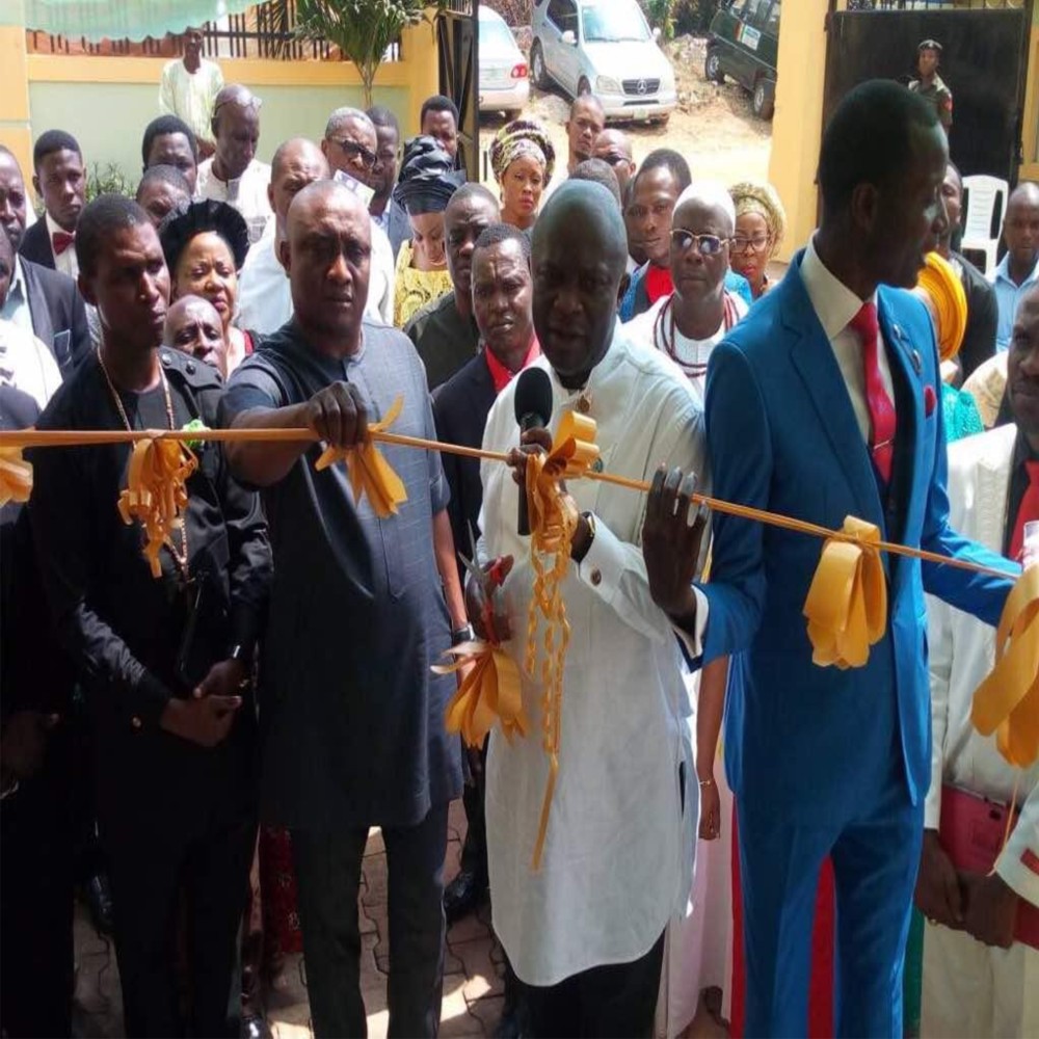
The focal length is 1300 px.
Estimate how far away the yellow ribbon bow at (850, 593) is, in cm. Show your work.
Opposite edges: (846, 518), (846, 669)
Physical size ≈ 27.4 cm
Size in pixels = 669 - 518 = 151 px
Depth = focal length * physical size / size in pixels = 1300 * 27.4 / 151 = 235.9 cm
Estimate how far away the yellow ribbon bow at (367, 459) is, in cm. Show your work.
Opposite edges: (395, 401), (395, 513)
Physical size ≈ 21.0 cm
Size in pixels = 513 - 401 = 112 px
Depth = focal length * physical size / size in pixels = 1300 * 21.0 / 112 = 243.8 cm
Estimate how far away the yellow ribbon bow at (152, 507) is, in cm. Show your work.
Opposite edges: (185, 442), (152, 574)
Physical size ≈ 25.6 cm
Size in pixels = sqrt((185 - 152)^2 + (574 - 442)^2) = 136 px
Depth = focal length * physical size / size in pixels = 1300 * 25.6 / 136 = 244.7 cm
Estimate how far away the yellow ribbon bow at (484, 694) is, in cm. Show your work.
Opposite edges: (478, 640), (478, 748)
Physical size ≈ 22.6 cm
Size in pixels = 748 - 640 = 108 px
Depth = focal length * physical size / size in pixels = 1300 * 22.6 / 108 = 272.0 cm
